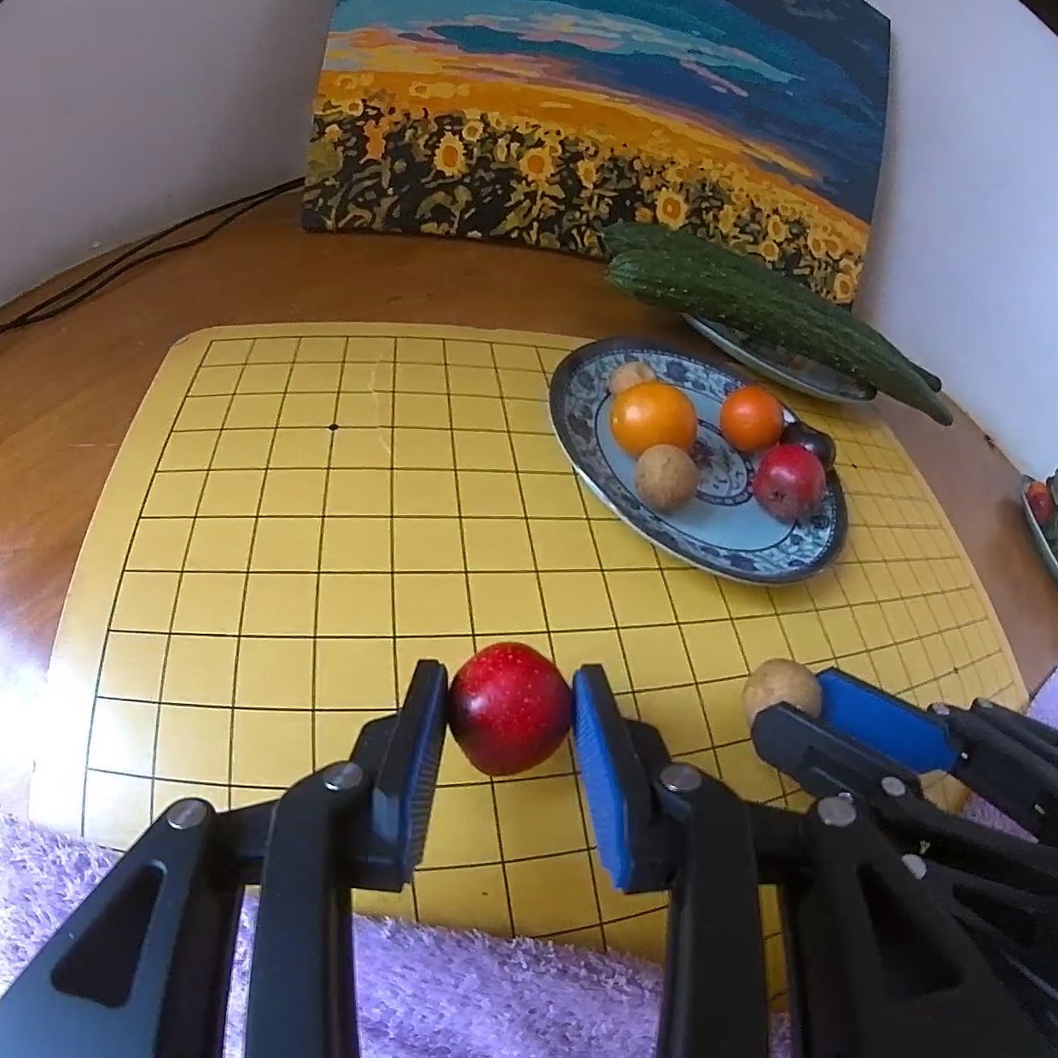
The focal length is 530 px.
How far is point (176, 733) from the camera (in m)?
0.119
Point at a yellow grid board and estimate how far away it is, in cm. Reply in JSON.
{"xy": [329, 504], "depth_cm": 17.5}
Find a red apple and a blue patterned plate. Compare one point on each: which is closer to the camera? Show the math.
Red apple: at (509, 700), depth ≈ 10.9 cm
Blue patterned plate: at (723, 531), depth ≈ 19.9 cm
Depths: 10.9 < 19.9
Closer to the camera: red apple
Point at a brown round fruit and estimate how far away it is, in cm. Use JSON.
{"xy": [665, 473], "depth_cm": 18.0}
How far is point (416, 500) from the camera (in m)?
0.184
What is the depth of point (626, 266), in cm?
25.8
